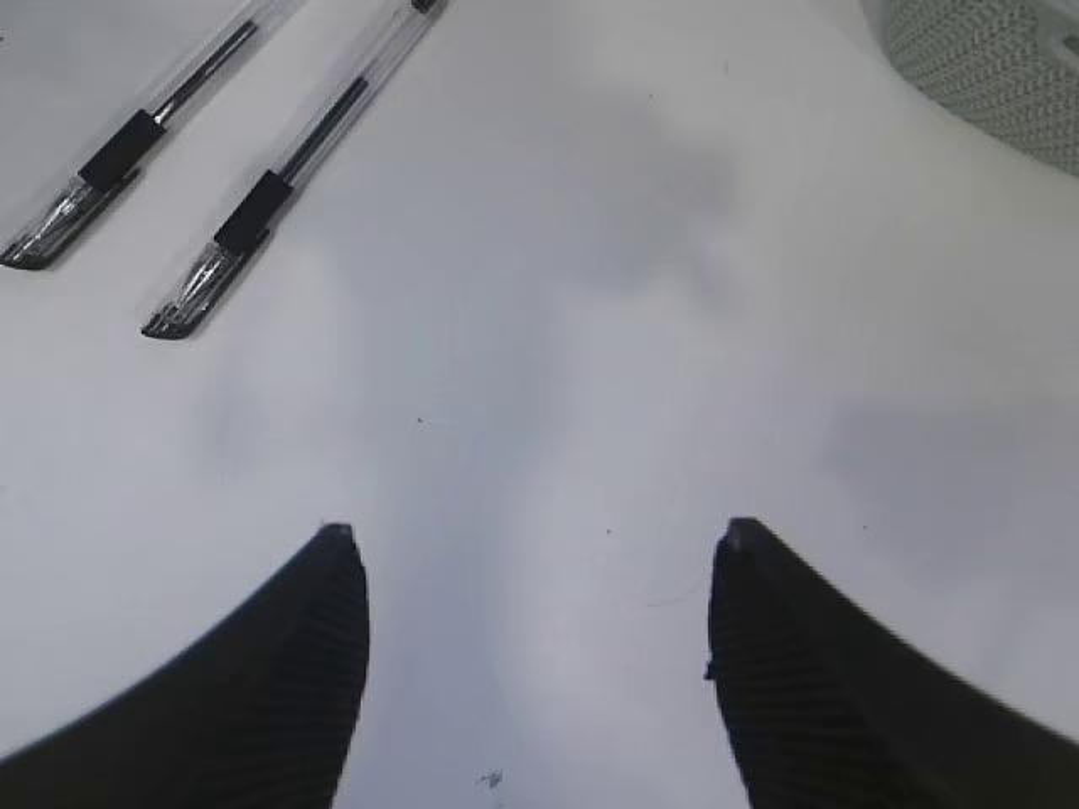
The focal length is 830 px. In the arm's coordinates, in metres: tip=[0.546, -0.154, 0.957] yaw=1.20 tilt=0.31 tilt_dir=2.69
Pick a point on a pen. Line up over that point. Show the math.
Pen: at (223, 260)
Where the gripper would land: (512, 391)
Offset right in the image ≈ -0.096 m
Offset up in the image ≈ 0.045 m
Image right, in the arm's axes = (cos(yaw), sin(yaw)) = (cos(1.20), sin(1.20)) = (0.362, 0.932)
Image up, in the arm's axes = (-sin(yaw), cos(yaw)) = (-0.932, 0.362)
Move = offset right × image right + offset up × image up = -0.096 × (0.362, 0.932) + 0.045 × (-0.932, 0.362) = (-0.077, -0.073) m
New position = tip + move = (0.546, -0.154) + (-0.077, -0.073) = (0.469, -0.227) m
Length of the move = √((-0.077)² + (-0.073)²) = 0.106 m
Lined up to begin with (within 0.02 m)? 0.106 ≥ 0.02, so no
